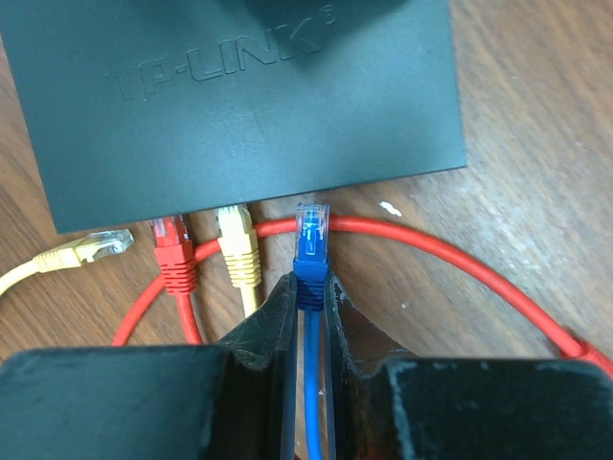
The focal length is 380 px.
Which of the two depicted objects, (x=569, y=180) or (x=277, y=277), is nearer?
(x=569, y=180)

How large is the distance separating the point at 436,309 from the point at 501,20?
0.354 ft

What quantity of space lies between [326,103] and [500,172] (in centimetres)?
7.0

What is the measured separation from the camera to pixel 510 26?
0.423 ft

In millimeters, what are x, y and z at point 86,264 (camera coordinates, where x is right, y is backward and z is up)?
(-111, -182, -14)

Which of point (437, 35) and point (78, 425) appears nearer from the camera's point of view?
point (78, 425)

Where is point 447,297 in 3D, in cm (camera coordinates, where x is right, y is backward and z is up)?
(5.4, -15.1, -2.5)

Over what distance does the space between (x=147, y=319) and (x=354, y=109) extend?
0.451 ft

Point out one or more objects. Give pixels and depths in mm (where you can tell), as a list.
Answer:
- red plug (173, 251): 153 mm
- blue plug (313, 233): 134 mm
- red cable (431, 244)
- switch (240, 96): 125 mm
- yellow plug (237, 244): 148 mm

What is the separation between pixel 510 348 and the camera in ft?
0.491

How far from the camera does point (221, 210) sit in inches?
5.68

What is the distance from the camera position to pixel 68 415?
0.031m

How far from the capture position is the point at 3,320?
0.199m

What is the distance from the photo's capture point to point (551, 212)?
0.138 m

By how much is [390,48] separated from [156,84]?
80 millimetres

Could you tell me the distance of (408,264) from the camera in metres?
0.151

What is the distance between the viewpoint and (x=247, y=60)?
122mm

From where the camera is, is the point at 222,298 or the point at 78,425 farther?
the point at 222,298
